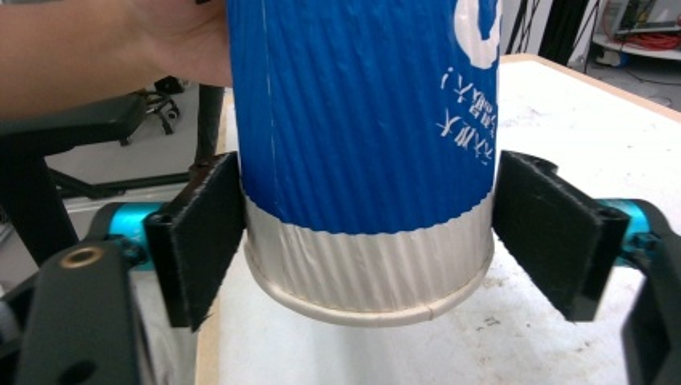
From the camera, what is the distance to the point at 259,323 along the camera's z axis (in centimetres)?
21.9

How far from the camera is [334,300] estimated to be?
88 millimetres

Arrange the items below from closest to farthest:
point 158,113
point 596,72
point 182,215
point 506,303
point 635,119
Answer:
1. point 182,215
2. point 506,303
3. point 635,119
4. point 158,113
5. point 596,72

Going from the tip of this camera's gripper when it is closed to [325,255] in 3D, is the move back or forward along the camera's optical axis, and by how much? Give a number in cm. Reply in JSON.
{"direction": "back", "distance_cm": 2.7}

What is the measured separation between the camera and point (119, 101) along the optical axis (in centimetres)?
39.6

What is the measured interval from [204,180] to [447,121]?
61 millimetres

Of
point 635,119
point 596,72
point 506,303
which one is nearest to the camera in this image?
point 506,303

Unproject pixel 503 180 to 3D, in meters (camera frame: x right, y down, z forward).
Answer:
(0.049, -0.003, 0.106)

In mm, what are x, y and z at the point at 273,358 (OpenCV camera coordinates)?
(-38, 96, 200)

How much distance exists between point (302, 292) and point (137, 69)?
0.723ft

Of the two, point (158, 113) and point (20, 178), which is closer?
point (20, 178)

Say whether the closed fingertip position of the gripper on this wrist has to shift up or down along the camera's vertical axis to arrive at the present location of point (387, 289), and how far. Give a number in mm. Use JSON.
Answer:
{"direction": "down", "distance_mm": 19}

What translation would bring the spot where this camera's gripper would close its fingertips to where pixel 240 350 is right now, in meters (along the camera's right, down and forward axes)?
(-0.068, 0.088, 0.093)

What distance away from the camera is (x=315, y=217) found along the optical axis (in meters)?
0.08

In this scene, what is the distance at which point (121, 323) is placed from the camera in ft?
0.17

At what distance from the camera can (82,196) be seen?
153.2cm

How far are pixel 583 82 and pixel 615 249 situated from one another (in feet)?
1.81

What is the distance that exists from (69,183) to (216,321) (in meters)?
1.67

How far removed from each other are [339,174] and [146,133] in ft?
7.58

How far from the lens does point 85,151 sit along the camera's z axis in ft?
6.31

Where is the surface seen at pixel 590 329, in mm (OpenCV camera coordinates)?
(147, 81, 204)

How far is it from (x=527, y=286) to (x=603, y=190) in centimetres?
14.6

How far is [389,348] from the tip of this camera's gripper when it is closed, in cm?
12.4

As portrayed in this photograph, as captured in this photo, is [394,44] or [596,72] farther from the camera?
[596,72]

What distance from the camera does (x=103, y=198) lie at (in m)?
1.53

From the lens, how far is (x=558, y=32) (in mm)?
1268
